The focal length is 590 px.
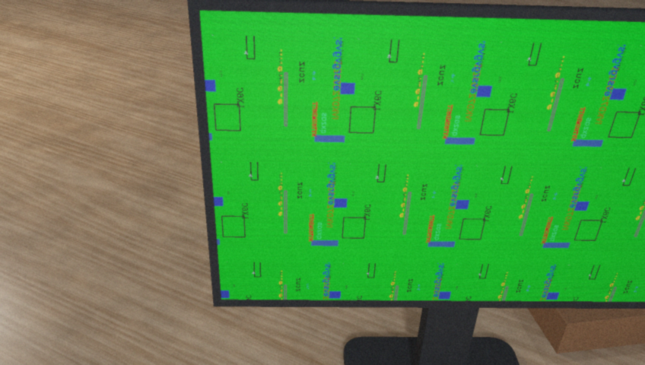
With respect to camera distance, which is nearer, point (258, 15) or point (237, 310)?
point (258, 15)

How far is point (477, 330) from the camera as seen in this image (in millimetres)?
800

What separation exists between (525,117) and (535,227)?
0.401ft

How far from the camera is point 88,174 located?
43.31 inches

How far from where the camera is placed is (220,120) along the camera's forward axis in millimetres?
503

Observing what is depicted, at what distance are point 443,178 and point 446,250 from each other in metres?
0.085

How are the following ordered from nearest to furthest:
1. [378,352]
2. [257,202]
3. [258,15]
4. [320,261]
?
1. [258,15]
2. [257,202]
3. [320,261]
4. [378,352]

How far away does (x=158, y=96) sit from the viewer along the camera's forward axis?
4.612 ft

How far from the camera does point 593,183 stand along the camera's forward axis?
548 millimetres

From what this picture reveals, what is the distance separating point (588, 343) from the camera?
2.522 feet

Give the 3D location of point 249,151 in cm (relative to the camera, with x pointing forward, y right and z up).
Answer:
(52.0, -6.4, 2.7)

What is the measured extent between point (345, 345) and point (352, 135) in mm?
348

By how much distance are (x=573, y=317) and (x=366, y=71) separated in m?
0.470

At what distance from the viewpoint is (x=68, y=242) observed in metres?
0.928

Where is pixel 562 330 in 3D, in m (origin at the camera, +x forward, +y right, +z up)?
(0.752, 0.305, -0.188)

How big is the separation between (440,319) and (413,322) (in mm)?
164

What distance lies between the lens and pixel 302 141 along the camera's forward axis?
1.693 feet

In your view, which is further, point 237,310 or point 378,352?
point 237,310

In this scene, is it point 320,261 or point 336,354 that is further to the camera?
point 336,354

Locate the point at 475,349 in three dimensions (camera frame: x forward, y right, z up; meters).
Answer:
(0.758, 0.196, -0.214)

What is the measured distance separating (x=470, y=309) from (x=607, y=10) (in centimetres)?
33.2

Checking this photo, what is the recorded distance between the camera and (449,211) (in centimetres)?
56.0

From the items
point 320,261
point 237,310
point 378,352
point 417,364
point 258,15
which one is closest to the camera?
point 258,15
